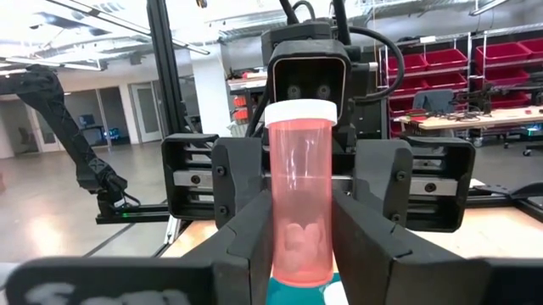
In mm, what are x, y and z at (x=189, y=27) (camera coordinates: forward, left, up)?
(4968, 1515, 2296)

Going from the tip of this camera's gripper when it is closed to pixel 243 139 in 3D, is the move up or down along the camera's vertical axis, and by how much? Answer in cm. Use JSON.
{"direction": "up", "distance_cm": 2.6}

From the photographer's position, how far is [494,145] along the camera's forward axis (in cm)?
390.3

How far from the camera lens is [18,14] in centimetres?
366.5

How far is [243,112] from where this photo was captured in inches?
107.88

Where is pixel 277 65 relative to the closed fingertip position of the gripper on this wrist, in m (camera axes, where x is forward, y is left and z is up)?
(0.057, 0.008, 0.072)

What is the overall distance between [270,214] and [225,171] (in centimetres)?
7.3

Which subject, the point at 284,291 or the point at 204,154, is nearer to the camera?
the point at 204,154

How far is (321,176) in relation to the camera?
0.094m

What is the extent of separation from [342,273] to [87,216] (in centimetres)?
383.9

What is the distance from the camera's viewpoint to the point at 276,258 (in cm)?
9.5

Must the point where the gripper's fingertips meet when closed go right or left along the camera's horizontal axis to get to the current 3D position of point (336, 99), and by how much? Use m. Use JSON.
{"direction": "right", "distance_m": 0.029}

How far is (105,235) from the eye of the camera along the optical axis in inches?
104.15

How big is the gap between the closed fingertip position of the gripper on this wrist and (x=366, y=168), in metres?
0.052

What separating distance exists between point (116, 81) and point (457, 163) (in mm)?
6138

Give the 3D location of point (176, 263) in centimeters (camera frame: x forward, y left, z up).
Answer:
(3.5, 1.2, -1.4)

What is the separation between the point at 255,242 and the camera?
0.065 metres

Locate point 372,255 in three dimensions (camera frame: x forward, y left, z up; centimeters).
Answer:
(6.7, -2.4, -2.5)

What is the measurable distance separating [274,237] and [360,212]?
0.031m

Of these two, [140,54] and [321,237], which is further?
[140,54]

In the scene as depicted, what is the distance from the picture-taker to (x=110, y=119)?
5329 millimetres

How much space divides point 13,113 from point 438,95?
7.037 metres

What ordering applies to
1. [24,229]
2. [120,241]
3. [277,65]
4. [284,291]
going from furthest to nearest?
[24,229]
[120,241]
[284,291]
[277,65]

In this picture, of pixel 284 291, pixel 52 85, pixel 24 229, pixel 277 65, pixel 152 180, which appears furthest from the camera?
pixel 152 180

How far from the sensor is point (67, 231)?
2.808m

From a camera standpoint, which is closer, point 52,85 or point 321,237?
point 321,237

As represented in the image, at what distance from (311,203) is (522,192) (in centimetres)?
69.4
